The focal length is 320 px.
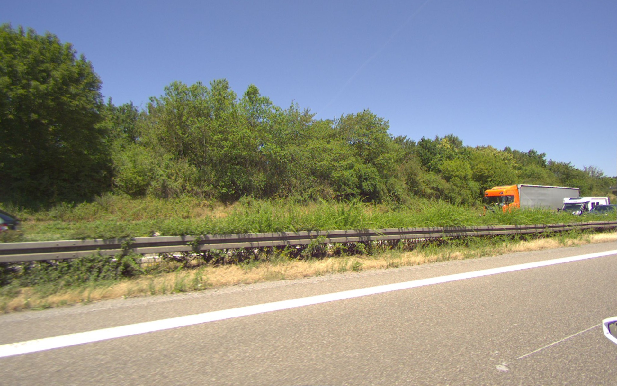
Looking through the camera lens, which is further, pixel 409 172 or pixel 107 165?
pixel 409 172

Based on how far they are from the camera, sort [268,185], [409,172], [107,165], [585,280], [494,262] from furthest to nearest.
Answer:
[409,172] → [268,185] → [107,165] → [494,262] → [585,280]

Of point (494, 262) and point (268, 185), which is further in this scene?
point (268, 185)

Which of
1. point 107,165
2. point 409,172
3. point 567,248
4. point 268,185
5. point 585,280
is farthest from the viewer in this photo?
point 409,172

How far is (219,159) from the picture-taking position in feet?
99.4

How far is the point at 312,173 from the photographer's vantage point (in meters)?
35.3

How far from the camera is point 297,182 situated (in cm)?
3385

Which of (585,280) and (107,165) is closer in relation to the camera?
(585,280)

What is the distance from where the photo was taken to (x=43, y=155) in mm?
22042

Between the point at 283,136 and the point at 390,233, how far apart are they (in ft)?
81.0

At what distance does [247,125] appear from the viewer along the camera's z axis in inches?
1211

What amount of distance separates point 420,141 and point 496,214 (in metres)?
55.3

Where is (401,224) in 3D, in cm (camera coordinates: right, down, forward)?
(259, 80, 903)

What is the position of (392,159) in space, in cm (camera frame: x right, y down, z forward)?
(1087, -462, 4226)

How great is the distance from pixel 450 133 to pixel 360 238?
69.9m

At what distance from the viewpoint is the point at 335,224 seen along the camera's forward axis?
26.0 feet

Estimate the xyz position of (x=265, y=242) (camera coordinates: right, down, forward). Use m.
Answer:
(-1.02, 1.00, 7.05)

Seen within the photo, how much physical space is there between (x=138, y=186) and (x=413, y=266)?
25636mm

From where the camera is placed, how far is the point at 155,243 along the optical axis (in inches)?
237

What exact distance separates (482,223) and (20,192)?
2891cm

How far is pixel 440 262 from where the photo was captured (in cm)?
748

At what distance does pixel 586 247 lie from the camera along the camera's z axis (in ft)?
34.2

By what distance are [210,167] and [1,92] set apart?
14676mm
